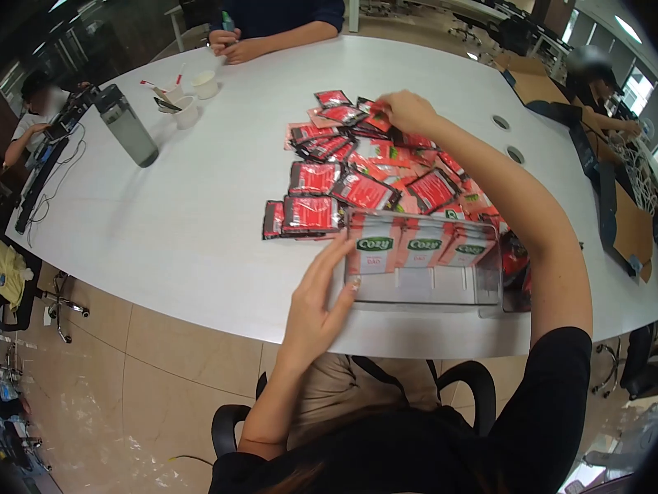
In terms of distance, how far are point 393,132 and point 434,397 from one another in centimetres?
56.0

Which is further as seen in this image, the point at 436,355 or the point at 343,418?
the point at 343,418

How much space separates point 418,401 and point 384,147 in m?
0.49

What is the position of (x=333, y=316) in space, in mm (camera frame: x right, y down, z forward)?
(5, 72, 257)

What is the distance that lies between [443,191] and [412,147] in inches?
4.30

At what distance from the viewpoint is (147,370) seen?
900 millimetres

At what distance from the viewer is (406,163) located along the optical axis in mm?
409

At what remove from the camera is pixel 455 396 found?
2.902 ft

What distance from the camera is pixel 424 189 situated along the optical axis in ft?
1.24

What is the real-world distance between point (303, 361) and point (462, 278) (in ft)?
0.84

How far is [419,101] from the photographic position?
32.2 cm

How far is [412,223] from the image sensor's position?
29.0cm

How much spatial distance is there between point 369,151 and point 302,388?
44.9 cm

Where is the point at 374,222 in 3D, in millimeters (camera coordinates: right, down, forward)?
(54, -29, 297)

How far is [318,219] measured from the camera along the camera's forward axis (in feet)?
1.18

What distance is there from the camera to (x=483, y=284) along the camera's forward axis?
1.092 ft

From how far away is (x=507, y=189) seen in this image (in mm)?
218

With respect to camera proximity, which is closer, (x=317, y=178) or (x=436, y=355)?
(x=436, y=355)

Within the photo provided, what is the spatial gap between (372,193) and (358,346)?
0.718 feet

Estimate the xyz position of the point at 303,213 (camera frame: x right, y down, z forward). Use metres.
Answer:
(-0.036, -0.048, 0.360)
